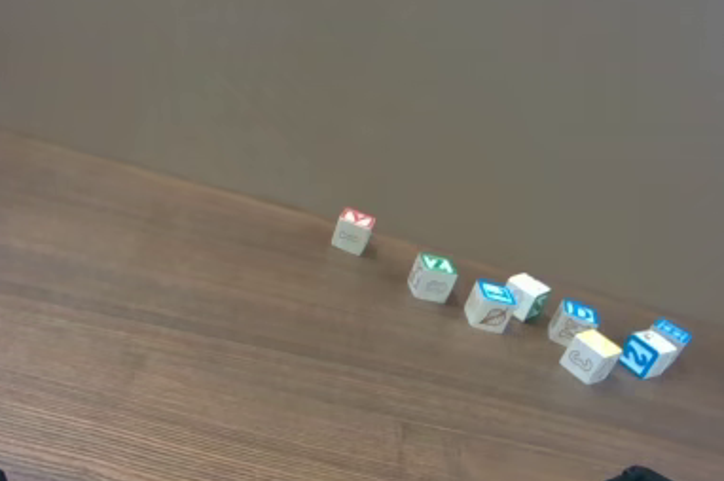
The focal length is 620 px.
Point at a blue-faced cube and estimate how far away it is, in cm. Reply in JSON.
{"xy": [491, 300], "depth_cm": 50.6}
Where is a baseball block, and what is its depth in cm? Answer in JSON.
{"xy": [357, 224], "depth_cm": 56.5}
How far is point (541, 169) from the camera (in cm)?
59.5
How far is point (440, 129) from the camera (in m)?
0.581
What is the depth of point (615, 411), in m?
0.465
